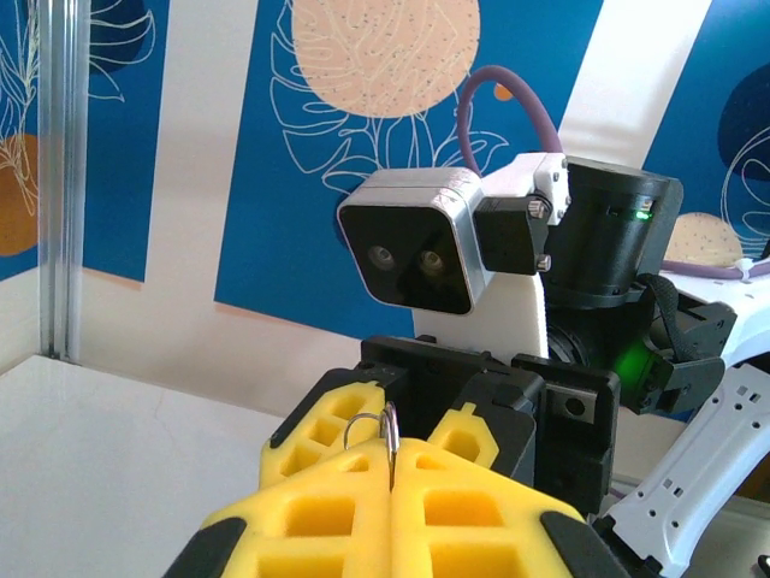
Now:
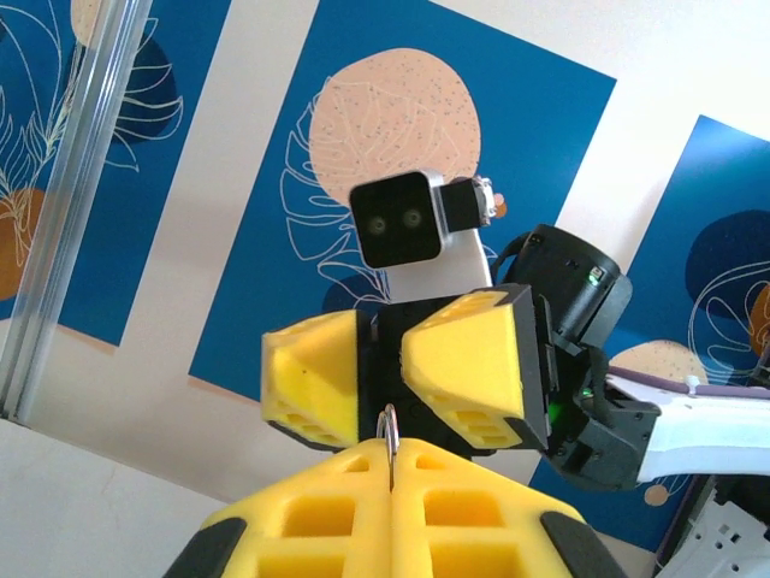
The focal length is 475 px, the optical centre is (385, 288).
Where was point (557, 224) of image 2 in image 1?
[572, 99]
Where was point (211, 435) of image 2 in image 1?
[246, 355]
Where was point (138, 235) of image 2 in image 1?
[139, 169]
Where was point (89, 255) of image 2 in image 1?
[96, 196]
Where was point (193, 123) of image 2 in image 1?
[168, 39]
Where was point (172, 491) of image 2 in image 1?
[218, 409]
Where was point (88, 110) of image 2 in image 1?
[57, 40]
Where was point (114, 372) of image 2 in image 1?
[145, 307]
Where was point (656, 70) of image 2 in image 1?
out of view
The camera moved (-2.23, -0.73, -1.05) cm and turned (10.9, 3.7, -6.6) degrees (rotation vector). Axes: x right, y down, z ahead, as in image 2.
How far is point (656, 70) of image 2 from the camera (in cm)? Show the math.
In image 1: out of view, so can't triangulate
Estimated depth ~ 63.7 cm
